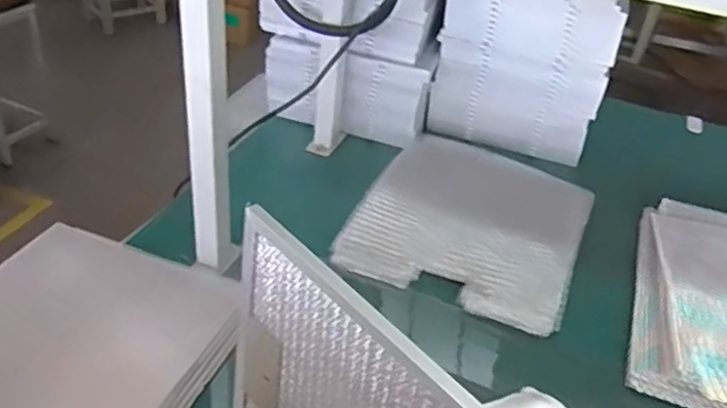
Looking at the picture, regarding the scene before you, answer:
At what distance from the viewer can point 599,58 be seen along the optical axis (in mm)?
948

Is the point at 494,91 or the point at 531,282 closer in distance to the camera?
the point at 531,282

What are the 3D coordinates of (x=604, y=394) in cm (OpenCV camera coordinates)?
(26.2, 20.7, 71.7)

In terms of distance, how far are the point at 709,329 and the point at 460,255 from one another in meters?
0.288

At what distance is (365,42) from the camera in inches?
38.04

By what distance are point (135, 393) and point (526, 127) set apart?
0.694 m

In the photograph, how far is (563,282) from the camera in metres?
0.790

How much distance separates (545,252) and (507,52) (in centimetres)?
33.8

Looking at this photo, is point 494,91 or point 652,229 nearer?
point 652,229

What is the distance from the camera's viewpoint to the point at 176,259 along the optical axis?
82.8cm

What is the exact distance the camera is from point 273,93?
1.070 metres

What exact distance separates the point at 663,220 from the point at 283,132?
0.585m

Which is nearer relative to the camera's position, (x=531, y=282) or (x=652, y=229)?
(x=531, y=282)

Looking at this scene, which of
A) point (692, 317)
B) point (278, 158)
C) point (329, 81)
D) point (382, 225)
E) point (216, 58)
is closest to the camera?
point (216, 58)

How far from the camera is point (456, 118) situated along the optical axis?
1088 mm

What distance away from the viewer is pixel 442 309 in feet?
4.608

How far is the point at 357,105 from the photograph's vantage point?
102.6 cm

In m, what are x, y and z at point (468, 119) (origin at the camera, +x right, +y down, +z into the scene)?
(0.172, -0.139, 1.078)

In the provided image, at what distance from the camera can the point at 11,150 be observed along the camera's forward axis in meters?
2.120

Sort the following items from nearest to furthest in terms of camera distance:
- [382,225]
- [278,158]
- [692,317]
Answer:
[692,317] < [382,225] < [278,158]

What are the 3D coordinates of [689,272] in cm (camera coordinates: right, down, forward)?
(39.8, 8.3, 80.4)

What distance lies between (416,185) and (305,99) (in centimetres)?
25.9

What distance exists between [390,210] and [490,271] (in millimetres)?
152
